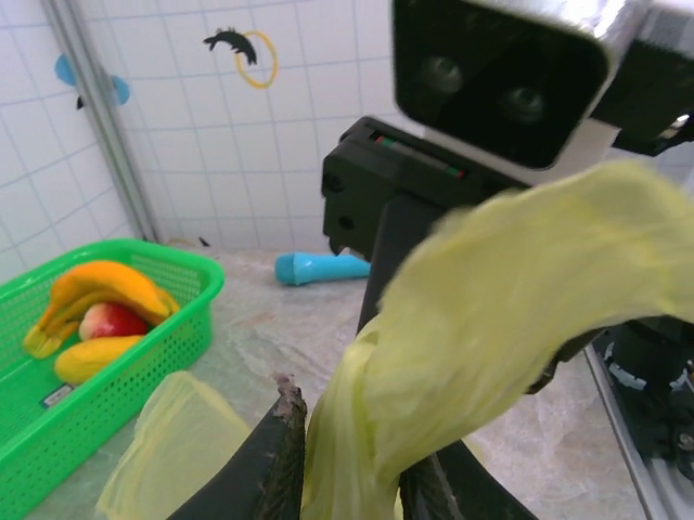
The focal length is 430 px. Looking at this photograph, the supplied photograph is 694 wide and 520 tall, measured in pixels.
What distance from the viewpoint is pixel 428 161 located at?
130mm

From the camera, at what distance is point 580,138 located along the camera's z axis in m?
0.095

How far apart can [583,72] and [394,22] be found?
0.121ft

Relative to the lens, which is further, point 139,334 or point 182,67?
point 182,67

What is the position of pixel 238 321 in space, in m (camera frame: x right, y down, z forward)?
(-0.146, 0.080, 0.577)

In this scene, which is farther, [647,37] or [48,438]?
[48,438]

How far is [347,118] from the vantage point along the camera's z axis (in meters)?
0.670

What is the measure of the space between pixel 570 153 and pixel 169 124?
0.753m

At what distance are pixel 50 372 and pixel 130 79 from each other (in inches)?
18.70

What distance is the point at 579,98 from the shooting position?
0.078 metres

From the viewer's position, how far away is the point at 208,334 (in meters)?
0.521

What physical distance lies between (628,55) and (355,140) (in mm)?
77

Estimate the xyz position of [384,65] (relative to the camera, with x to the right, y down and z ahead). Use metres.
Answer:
(0.057, -0.288, 0.620)

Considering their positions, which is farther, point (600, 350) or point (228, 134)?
point (228, 134)

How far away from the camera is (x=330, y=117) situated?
0.674 metres

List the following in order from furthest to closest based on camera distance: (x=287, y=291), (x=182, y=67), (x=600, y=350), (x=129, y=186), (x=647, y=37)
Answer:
1. (x=129, y=186)
2. (x=182, y=67)
3. (x=287, y=291)
4. (x=600, y=350)
5. (x=647, y=37)

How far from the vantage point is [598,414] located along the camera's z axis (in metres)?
0.406

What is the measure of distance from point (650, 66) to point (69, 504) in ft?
1.620

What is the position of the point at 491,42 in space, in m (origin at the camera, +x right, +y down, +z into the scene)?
(0.027, -0.040, 0.078)

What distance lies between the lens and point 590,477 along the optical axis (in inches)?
13.99

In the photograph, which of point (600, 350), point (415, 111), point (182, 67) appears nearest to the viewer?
point (415, 111)

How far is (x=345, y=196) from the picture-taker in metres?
0.139

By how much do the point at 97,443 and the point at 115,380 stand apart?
69 mm
